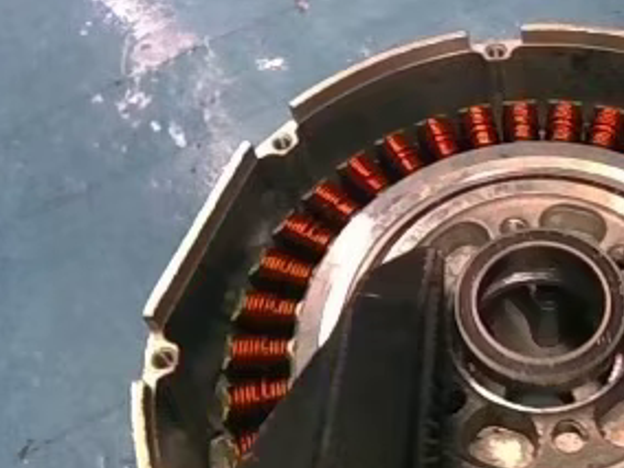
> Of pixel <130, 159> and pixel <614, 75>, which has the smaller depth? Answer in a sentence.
Checking pixel <130, 159> against pixel <614, 75>, the one with less depth is pixel <614, 75>.
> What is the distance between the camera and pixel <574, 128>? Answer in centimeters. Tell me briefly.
Looking through the camera, pixel <574, 128> is about 11.7 centimeters away.
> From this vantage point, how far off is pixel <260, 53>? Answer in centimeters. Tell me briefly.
The photo places pixel <260, 53> at a depth of 18.7 centimeters.
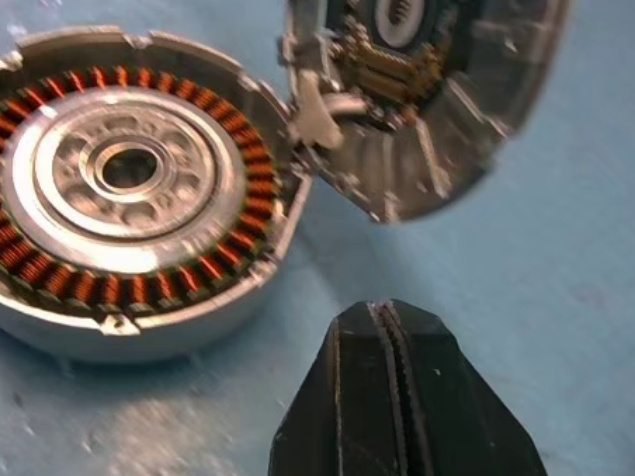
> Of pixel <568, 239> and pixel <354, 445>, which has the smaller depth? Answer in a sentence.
Checking pixel <568, 239> against pixel <354, 445>, the one with less depth is pixel <354, 445>.
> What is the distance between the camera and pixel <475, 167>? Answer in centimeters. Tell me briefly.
Looking through the camera, pixel <475, 167> is about 10.9 centimeters away.
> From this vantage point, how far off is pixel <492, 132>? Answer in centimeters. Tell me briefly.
The photo places pixel <492, 132> at a depth of 10.5 centimeters.
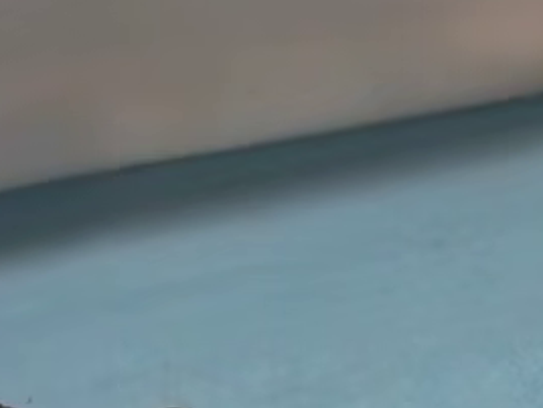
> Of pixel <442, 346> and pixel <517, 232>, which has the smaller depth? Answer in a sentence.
Checking pixel <442, 346> against pixel <517, 232>, the one with less depth is pixel <442, 346>.
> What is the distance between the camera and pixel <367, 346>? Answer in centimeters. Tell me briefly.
Looking through the camera, pixel <367, 346> is about 32.0 centimeters away.
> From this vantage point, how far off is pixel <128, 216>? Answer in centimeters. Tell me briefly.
The photo places pixel <128, 216> at a depth of 45.8 centimeters.
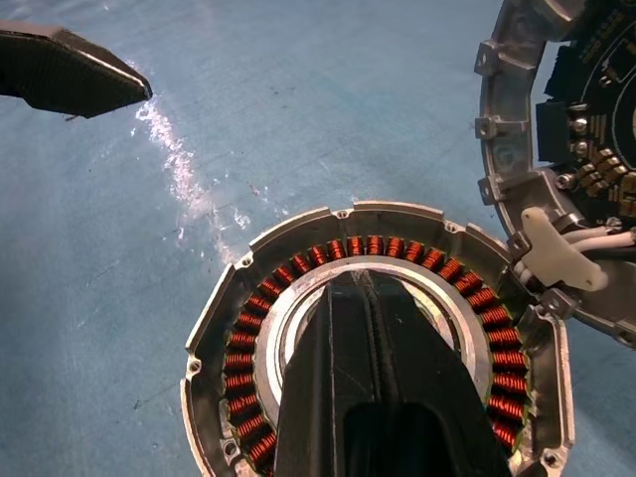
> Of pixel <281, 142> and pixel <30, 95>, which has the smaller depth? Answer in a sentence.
Checking pixel <281, 142> against pixel <30, 95>, the one with less depth is pixel <30, 95>.
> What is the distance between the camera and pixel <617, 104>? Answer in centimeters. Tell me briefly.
Looking through the camera, pixel <617, 104> is about 8.0 centimeters away.
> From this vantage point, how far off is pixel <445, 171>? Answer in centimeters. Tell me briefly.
The photo places pixel <445, 171> at a depth of 18.2 centimeters.
